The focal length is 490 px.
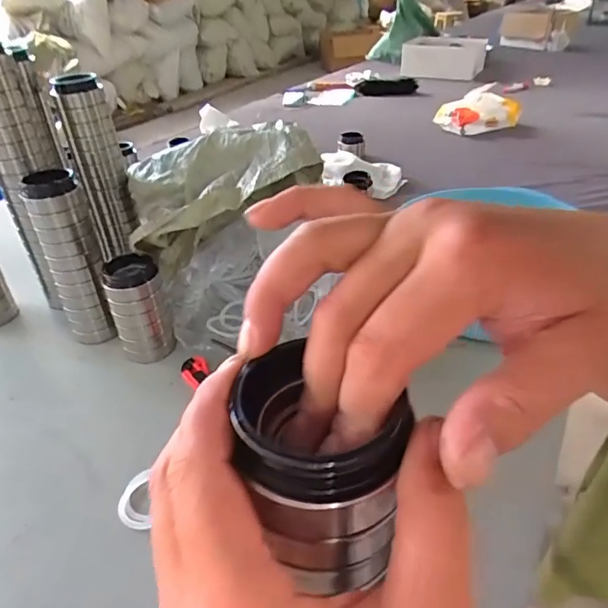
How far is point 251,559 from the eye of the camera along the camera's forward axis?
0.134m

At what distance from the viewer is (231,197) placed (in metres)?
0.609

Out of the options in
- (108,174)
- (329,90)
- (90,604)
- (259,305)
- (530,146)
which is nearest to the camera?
(259,305)

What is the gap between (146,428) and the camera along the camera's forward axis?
0.545 m

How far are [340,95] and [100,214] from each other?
137.3cm

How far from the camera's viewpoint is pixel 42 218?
585mm

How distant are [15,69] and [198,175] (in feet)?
0.834

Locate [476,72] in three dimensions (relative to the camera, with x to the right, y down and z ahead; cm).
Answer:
(72.2, -97.3, 205.6)

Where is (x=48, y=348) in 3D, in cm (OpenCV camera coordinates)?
(-35.6, 6.2, 68.1)

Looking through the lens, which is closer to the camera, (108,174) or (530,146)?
(108,174)

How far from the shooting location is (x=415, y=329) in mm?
154

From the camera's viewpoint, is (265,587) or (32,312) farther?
(32,312)

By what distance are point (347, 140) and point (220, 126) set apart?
20.94 inches

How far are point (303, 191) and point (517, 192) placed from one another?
65.2 cm

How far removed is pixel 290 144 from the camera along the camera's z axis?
24.09 inches

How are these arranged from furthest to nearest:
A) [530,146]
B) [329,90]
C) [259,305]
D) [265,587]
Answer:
1. [329,90]
2. [530,146]
3. [259,305]
4. [265,587]

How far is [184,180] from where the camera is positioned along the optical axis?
0.695 metres

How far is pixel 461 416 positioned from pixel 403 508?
0.033 metres

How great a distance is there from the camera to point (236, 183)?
2.151ft

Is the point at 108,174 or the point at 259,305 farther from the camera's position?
the point at 108,174

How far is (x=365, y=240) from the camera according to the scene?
18.0cm

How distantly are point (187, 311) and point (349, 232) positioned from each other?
0.530 m

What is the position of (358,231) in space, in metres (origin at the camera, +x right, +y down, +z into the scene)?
(0.020, -0.027, 0.180)
